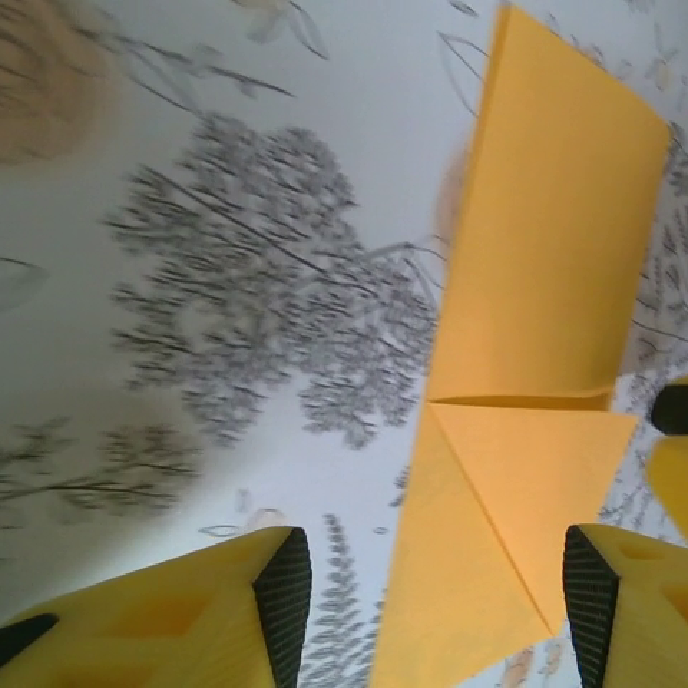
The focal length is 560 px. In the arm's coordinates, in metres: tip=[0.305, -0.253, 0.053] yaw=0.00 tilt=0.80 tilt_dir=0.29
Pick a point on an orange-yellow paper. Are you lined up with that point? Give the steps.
Orange-yellow paper: pixel (522, 443)
Spot straight below the gripper: (309, 475)
Offset right in the picture ≈ 0.076 m
Offset up in the picture ≈ -0.017 m (as if seen from straight overhead; perspective puts the point's pixel above the landing spot)
Picture right, in the arm's axes = (cos(yaw), sin(yaw)) = (cos(0.00), sin(0.00)) = (1.000, 0.000)
Picture up, in the arm's axes = (-sin(yaw), cos(yaw)) = (0.000, 1.000)
Move = offset right × picture right + offset up × picture up = 0.076 × (1.000, 0.000) + (-0.017) × (0.000, 1.000) = (0.076, -0.017) m
Goal = tip + move = (0.305, -0.253) + (0.076, -0.017) = (0.381, -0.270) m
Distance to move = √(0.076² + (-0.017)²) = 0.078 m
Lined up (within 0.02 m)? 0.078 ≥ 0.02, so no
